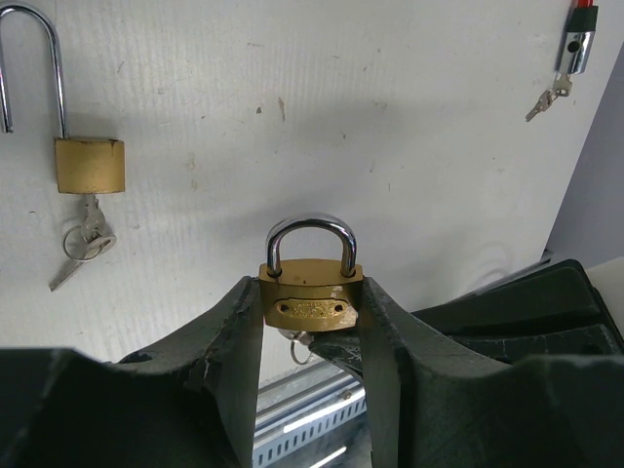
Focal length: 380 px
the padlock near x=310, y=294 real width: 3.7cm.
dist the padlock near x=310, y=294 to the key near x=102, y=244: 13.6cm.
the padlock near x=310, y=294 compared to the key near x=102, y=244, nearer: The padlock.
